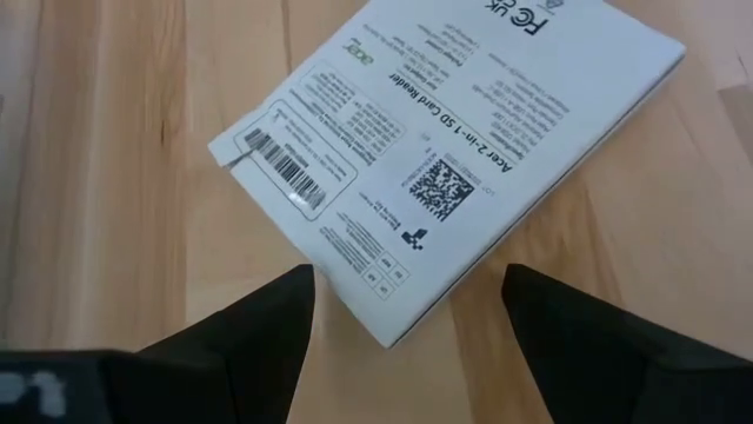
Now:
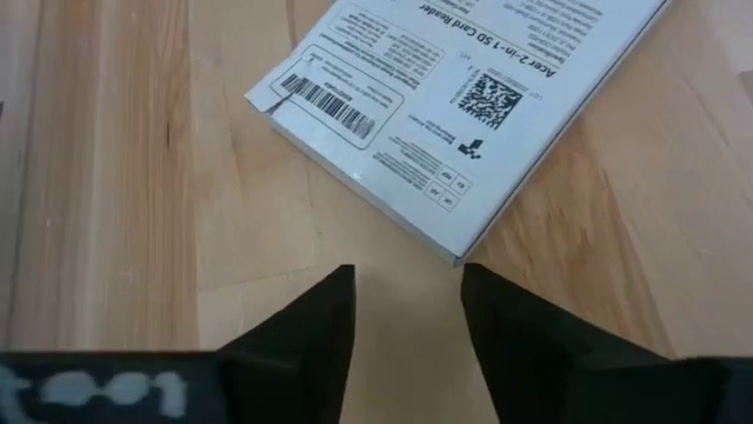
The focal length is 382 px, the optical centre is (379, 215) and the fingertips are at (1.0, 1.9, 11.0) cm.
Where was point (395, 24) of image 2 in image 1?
[363, 90]
